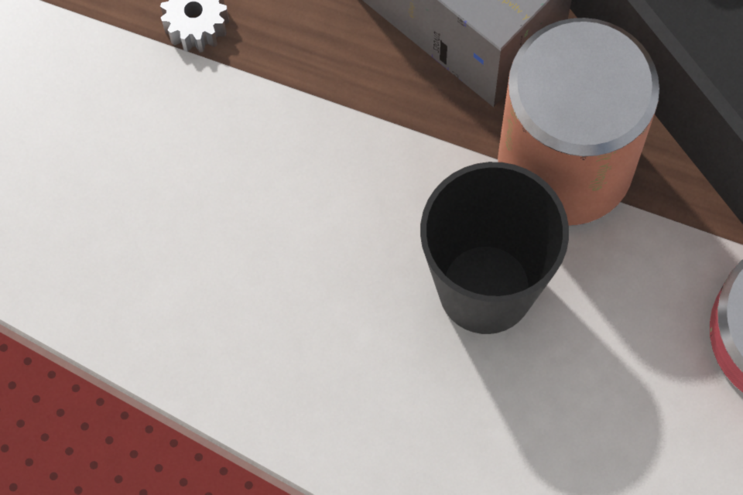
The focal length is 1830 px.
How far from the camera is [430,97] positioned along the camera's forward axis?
101.4cm

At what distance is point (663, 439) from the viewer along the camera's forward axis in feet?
3.117

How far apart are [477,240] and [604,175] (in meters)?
0.088

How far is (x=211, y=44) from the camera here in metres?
1.024

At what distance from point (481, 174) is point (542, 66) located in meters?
0.061

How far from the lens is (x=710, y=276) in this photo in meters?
0.979

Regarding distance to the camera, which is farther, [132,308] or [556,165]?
[132,308]

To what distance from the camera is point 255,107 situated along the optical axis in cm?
101.4

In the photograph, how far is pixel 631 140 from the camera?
0.889m

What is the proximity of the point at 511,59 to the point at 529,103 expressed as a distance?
0.274ft

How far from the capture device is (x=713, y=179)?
0.987 m

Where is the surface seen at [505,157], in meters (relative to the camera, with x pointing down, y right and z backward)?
(-0.047, 0.070, -0.957)

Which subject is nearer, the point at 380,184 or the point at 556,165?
the point at 556,165

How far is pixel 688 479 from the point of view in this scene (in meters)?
0.943

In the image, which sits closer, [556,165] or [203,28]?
[556,165]

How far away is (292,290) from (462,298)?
124 millimetres

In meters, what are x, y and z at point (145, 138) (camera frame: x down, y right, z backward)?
(-0.060, -0.124, -1.009)
